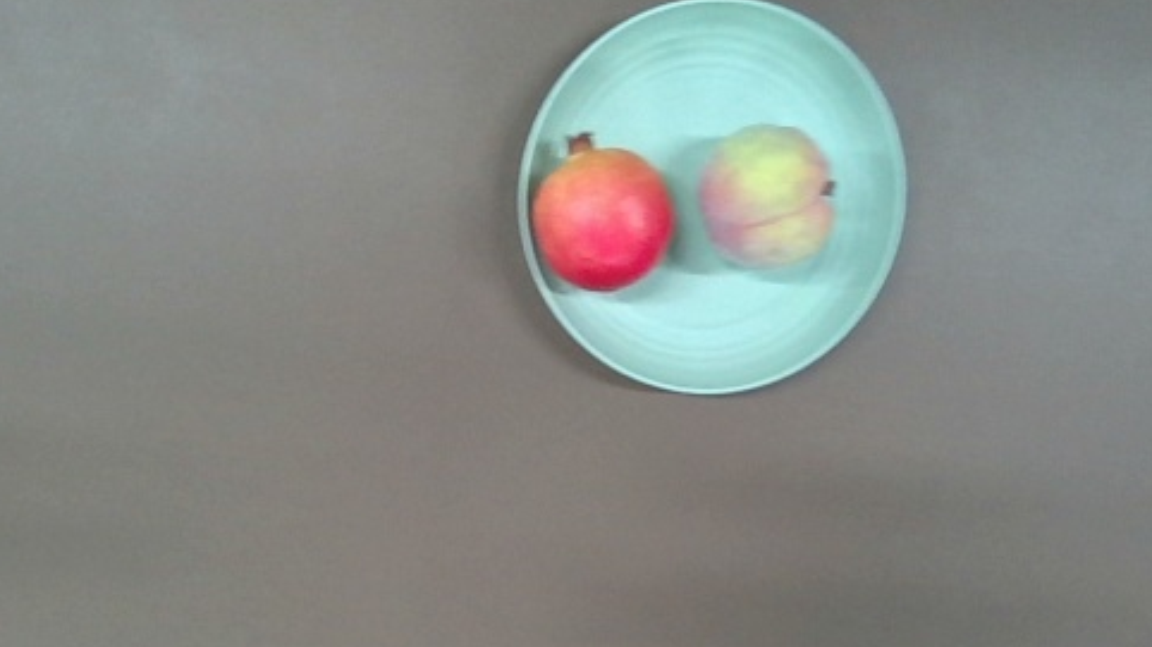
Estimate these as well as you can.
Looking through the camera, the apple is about 49.9 cm away.
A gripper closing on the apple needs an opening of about 7.8 cm.
